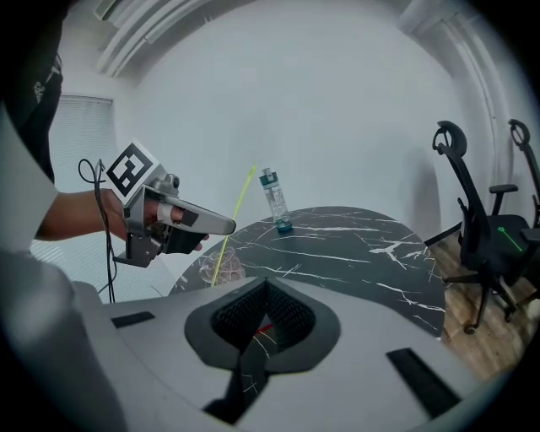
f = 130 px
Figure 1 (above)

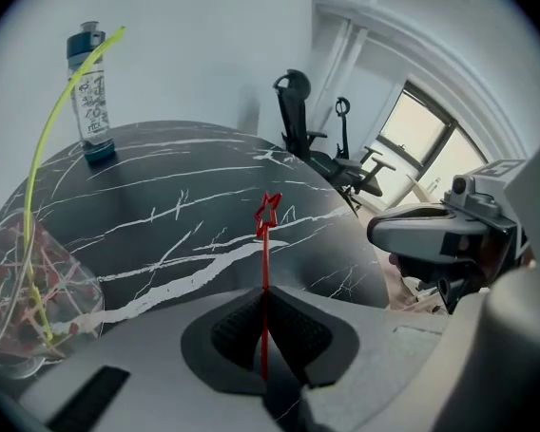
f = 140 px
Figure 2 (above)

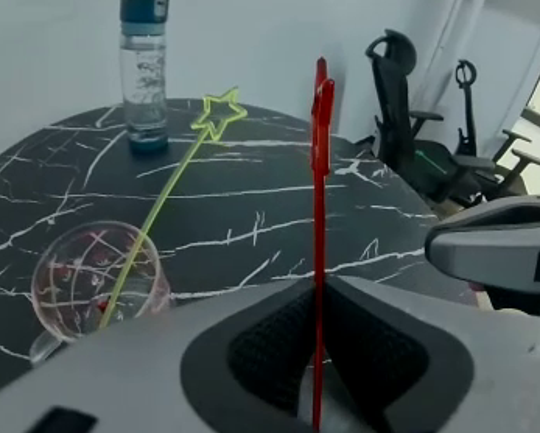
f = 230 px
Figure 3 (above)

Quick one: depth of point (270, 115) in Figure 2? 1.278 m
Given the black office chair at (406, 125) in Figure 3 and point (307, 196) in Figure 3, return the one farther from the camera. the black office chair at (406, 125) in Figure 3
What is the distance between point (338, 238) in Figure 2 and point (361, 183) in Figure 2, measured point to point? 1.388 m
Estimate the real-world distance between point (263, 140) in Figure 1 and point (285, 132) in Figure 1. 0.146 m
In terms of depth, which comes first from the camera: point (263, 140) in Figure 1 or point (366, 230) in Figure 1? point (366, 230) in Figure 1
